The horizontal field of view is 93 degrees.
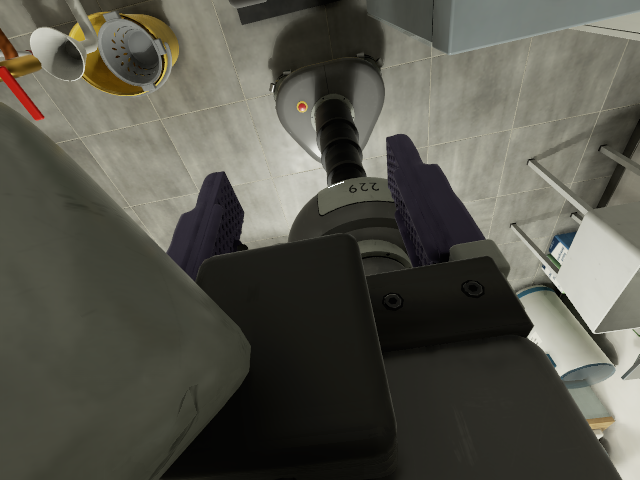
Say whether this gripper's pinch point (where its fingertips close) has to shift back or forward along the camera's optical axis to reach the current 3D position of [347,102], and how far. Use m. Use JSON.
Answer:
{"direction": "forward", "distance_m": 1.163}

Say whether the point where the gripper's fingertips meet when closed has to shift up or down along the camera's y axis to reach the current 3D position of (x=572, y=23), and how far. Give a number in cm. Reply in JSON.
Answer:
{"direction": "up", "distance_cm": 36.1}

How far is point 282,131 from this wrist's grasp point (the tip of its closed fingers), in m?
1.614

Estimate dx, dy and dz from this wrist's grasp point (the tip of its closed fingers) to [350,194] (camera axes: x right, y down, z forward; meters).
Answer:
(0.062, -0.052, 0.405)

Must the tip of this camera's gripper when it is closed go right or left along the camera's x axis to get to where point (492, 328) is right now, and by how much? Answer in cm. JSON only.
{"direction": "right", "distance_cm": 4.0}

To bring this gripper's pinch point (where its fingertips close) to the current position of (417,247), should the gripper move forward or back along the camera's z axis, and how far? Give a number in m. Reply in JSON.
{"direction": "back", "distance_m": 0.041}

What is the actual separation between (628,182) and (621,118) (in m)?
0.407

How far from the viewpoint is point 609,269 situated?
53.29 inches

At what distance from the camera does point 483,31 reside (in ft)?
1.807

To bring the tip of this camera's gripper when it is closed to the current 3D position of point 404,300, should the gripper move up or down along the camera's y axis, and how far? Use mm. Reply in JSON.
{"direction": "down", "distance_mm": 46}

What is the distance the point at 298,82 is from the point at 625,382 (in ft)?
9.552

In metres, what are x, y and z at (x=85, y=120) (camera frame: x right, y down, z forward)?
(-1.219, -0.621, 1.572)

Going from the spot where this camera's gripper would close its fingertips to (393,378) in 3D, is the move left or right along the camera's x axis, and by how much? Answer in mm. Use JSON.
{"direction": "right", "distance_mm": 19}

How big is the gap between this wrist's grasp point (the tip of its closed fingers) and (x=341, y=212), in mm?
400

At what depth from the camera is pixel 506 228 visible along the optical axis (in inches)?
85.85

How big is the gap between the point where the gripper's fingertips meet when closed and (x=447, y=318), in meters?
0.108

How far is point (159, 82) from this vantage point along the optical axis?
1238mm

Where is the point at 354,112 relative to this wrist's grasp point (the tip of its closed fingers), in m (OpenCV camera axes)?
(0.159, -0.536, 1.193)

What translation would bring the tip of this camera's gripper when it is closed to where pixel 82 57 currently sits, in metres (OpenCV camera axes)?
(-0.452, -0.320, 0.428)

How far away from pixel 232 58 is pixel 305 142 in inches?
20.47
